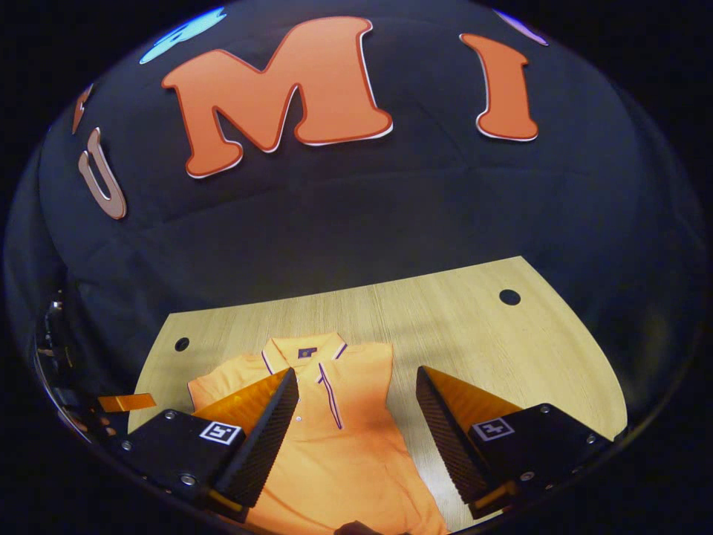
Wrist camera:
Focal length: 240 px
The nearer to the camera, of the point at (243, 441) and the point at (365, 265), is the point at (243, 441).
The nearer to the camera, of the point at (385, 292) and the point at (207, 247), is the point at (207, 247).
The nearer to the camera, of the point at (396, 205) and the point at (243, 323), is the point at (396, 205).
As the crow flies, the point at (243, 441) to the point at (396, 205) is 0.425 metres.
